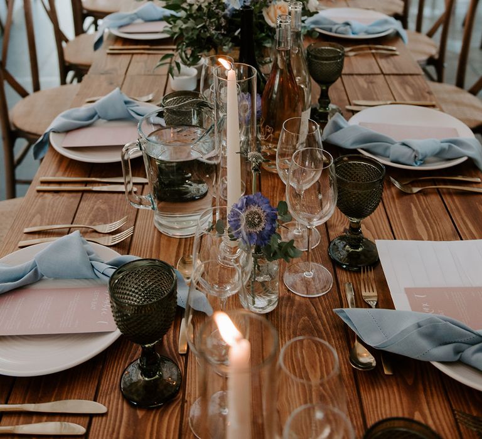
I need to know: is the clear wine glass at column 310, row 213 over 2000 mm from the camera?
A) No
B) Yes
A)
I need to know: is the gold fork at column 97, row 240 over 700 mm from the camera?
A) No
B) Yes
B)
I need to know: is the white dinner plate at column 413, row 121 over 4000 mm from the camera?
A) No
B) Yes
A)
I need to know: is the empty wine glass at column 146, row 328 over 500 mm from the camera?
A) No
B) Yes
B)
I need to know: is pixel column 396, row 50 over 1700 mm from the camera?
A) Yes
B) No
A)
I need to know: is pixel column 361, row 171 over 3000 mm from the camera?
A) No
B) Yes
A)
